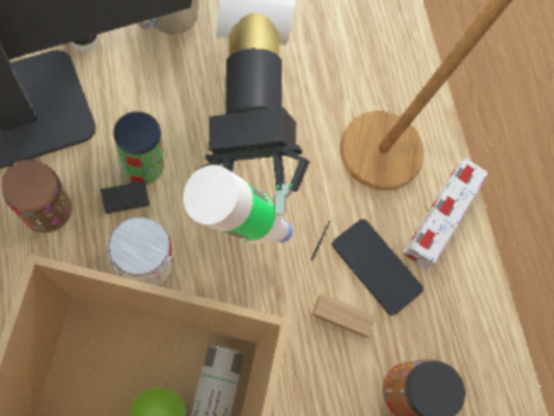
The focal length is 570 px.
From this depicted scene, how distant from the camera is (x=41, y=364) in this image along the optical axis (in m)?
0.730

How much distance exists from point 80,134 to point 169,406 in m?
0.443

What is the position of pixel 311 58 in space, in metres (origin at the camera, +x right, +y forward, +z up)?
(0.056, 1.010, 0.252)

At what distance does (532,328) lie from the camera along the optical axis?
5.338ft

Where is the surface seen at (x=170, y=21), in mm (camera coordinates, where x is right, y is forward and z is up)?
(-176, 950, 303)

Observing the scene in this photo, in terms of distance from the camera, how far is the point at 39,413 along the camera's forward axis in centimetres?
75.4

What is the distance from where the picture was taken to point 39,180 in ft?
2.474

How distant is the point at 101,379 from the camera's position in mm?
782

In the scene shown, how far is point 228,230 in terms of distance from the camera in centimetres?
60.1

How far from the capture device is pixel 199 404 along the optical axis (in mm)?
750

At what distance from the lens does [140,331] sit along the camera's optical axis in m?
0.812

